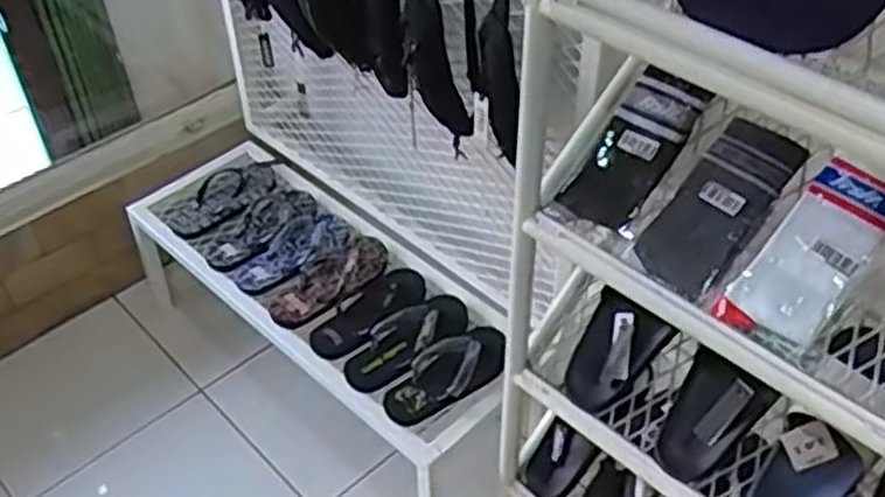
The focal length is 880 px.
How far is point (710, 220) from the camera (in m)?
0.91
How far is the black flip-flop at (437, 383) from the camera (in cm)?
148.2
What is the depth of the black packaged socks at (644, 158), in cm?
98.2
